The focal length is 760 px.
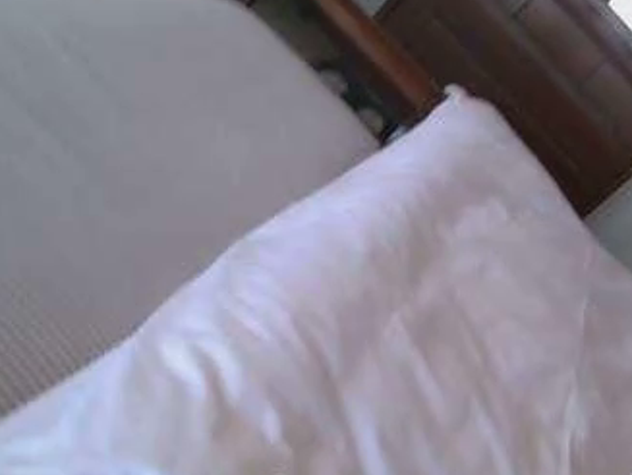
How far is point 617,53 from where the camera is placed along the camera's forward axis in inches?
109.58

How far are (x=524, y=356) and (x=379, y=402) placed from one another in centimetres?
29.8

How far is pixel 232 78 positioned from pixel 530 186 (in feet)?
1.772

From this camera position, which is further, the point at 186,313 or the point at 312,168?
the point at 312,168

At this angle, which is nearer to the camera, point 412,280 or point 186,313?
point 186,313

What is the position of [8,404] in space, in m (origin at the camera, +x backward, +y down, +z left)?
(-0.571, 0.122, 0.220)

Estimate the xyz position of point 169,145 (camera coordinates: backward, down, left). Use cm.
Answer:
(-98.4, -11.0, 17.6)

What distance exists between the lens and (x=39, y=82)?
35.28 inches

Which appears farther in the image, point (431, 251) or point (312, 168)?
point (312, 168)

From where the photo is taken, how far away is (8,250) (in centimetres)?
68.2

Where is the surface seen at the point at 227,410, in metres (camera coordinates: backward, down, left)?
(-0.450, 0.102, 0.051)

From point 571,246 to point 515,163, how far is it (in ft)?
0.689

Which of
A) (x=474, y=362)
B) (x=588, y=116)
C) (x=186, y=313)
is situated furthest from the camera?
(x=588, y=116)

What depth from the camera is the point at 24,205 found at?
73.4 cm

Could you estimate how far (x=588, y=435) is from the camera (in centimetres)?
74.6

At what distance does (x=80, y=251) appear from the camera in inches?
29.17

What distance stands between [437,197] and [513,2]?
2.113m

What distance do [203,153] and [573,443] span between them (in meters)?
0.596

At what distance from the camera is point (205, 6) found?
142.6 cm

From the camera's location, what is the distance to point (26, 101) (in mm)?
853

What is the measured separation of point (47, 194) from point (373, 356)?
1.206 ft

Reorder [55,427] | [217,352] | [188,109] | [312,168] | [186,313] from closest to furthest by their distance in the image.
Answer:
[55,427]
[217,352]
[186,313]
[188,109]
[312,168]

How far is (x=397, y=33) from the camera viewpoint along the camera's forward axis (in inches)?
119.73
